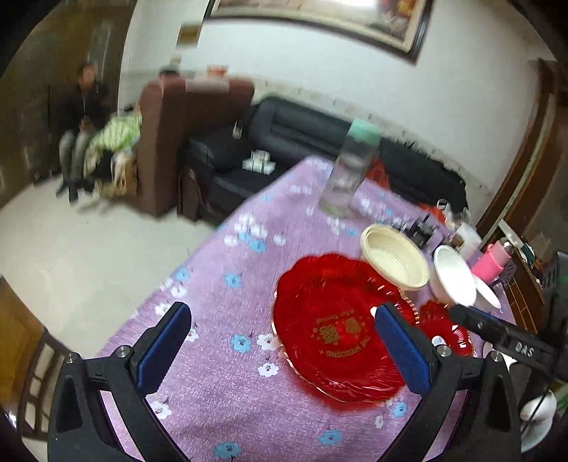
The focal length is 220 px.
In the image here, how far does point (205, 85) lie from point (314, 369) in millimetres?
1388

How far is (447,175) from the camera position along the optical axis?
1275 millimetres

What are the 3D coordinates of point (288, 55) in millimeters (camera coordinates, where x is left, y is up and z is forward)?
(-36, 1475, 1295)

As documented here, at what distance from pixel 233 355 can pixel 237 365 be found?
0.01 metres

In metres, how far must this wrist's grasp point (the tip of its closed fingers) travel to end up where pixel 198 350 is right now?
0.13

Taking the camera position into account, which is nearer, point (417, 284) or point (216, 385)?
point (216, 385)

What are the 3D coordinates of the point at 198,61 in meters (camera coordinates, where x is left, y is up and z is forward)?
(0.818, 1.714, 1.467)

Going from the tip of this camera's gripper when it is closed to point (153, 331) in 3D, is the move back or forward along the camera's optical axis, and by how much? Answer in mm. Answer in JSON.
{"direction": "back", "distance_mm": 55}

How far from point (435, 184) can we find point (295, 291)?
5.217ft

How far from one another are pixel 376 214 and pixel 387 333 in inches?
19.79

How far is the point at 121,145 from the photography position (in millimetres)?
1131

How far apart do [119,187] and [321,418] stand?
1.63m

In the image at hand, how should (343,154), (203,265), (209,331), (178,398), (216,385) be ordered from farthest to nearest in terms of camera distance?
(343,154)
(203,265)
(209,331)
(216,385)
(178,398)

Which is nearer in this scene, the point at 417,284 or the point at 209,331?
the point at 209,331

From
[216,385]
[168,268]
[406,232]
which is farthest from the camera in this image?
[168,268]

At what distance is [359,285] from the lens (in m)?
0.31

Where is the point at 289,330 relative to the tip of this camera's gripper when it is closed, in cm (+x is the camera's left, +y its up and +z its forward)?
(-0.7, -6.7, 9.8)

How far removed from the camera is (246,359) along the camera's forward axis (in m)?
0.20

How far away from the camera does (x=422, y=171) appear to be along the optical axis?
130.1cm

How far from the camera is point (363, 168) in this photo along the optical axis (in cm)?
40.6

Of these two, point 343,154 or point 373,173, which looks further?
point 373,173

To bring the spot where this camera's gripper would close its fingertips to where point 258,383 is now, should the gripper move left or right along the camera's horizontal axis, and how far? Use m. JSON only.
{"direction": "left", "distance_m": 0.025}

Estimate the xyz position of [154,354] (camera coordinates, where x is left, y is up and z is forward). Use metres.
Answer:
(0.050, -0.045, 0.066)

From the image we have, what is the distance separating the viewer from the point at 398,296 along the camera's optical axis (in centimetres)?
27.6

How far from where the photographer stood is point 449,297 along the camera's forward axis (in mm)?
305

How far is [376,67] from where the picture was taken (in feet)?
3.80

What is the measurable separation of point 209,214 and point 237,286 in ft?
3.71
